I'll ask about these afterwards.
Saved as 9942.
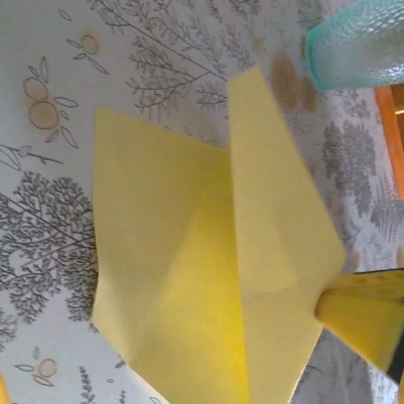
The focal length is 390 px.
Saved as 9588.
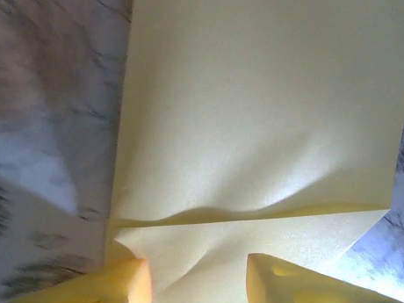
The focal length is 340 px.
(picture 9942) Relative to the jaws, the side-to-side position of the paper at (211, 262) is 0.7 cm right.
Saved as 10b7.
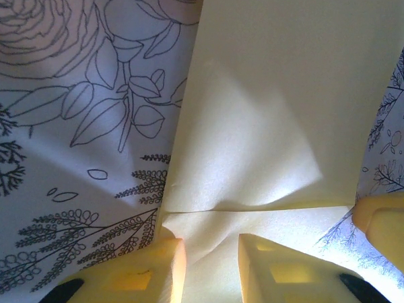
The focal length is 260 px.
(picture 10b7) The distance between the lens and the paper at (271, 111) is 9.3 cm.
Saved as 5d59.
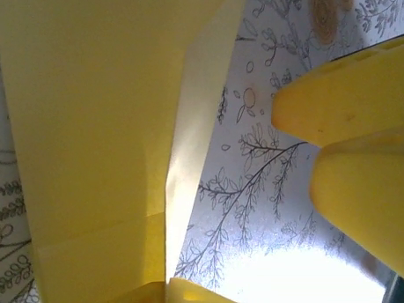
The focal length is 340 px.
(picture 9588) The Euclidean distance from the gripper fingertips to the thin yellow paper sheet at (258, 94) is 5.1 cm.
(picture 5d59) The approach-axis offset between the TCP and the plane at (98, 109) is 2.9 cm.
